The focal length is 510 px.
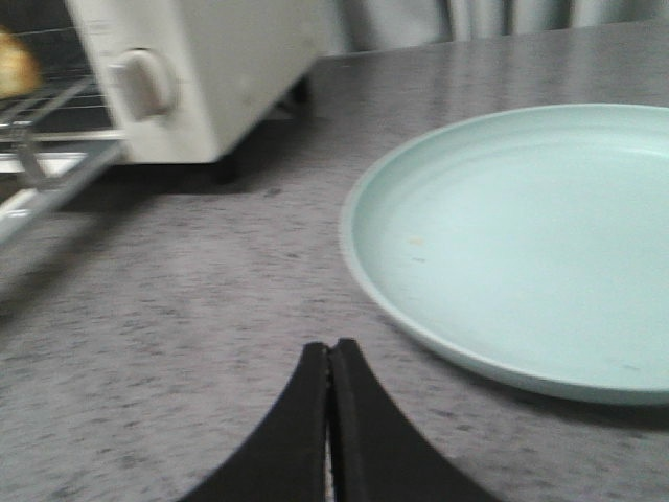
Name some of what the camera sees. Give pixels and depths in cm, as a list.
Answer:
- pale green plate (523, 240): 24.1 cm

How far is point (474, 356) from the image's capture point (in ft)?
0.518

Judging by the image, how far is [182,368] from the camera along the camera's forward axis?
209mm

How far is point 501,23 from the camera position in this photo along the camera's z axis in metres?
0.535

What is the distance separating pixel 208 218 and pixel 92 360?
4.46 inches

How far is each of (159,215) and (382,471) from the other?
28.3 centimetres

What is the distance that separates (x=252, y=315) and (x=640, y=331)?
15.3 cm

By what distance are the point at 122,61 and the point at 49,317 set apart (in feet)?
0.452

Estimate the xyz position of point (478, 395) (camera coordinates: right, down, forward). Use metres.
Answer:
(0.051, 0.054, 0.179)

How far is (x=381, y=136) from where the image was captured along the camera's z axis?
374 mm

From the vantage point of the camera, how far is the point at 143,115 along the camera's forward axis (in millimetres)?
284

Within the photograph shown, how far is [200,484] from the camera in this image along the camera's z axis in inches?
2.60

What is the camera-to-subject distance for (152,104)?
0.930ft

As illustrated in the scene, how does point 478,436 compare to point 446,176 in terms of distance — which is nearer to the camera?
point 478,436

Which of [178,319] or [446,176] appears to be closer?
[178,319]

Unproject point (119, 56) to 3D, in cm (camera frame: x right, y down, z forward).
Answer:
(-11.6, -10.0, 28.6)

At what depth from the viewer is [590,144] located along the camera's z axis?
29.3 centimetres

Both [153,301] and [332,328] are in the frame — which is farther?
[153,301]
